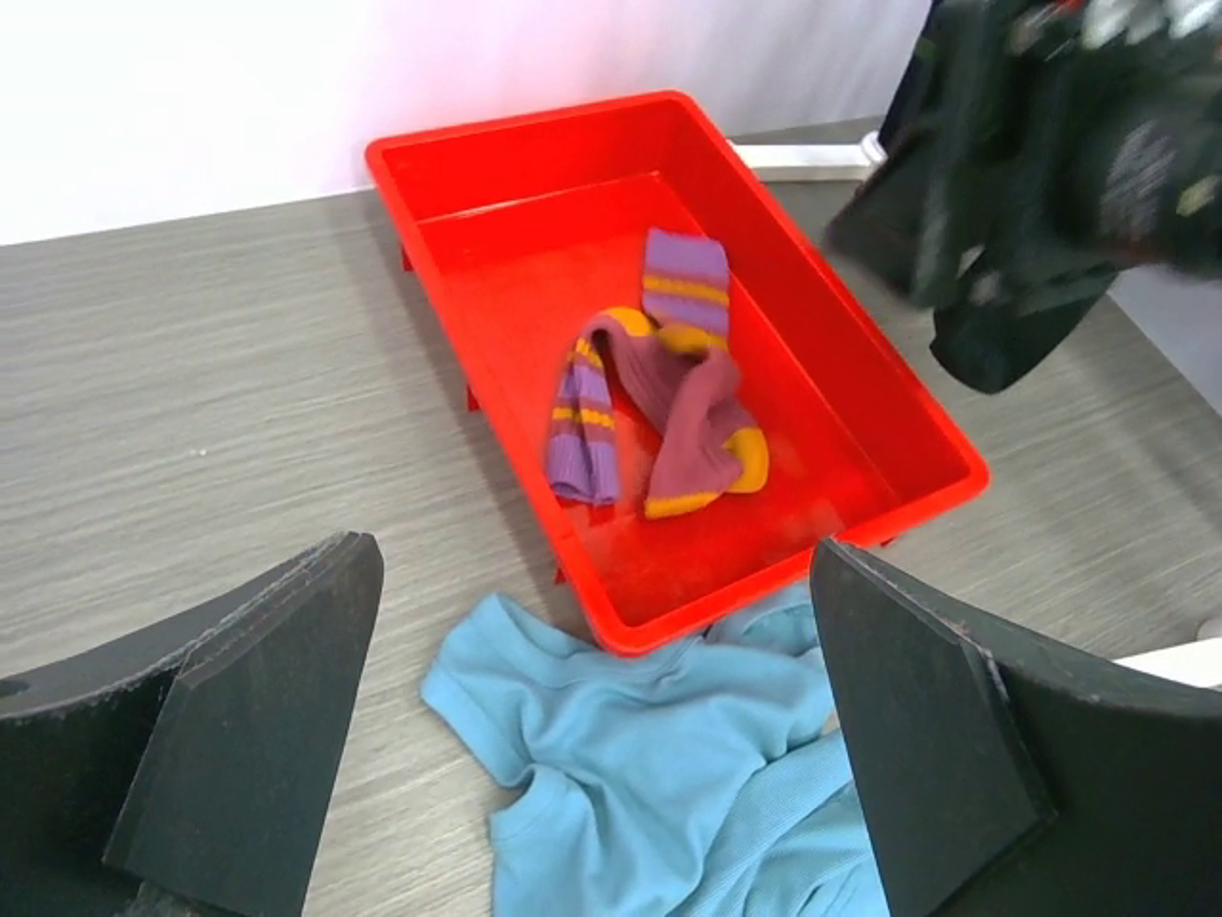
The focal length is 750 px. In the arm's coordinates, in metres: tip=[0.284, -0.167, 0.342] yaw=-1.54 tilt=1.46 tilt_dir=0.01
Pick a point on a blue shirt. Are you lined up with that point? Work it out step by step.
Blue shirt: at (592, 726)
Spot straight below the gripper: (521, 802)
Error right in the image ≈ 0.038 m
Error up in the image ≈ 0.043 m
Image right, in the arm's axes = (cos(yaw), sin(yaw)) = (cos(-1.54), sin(-1.54)) = (0.031, -1.000)
Image up, in the arm's axes = (-sin(yaw), cos(yaw)) = (1.000, 0.031)
Move = error right * image right + error up * image up = 0.038 * (0.031, -1.000) + 0.043 * (1.000, 0.031) = (0.044, -0.037) m
Goal = tip + move = (0.284, -0.167) + (0.044, -0.037) = (0.328, -0.204) m
Length of the move = sqrt(0.044^2 + (-0.037)^2) = 0.057 m
Lined up (within 0.02 m)? 0.057 >= 0.02, so no
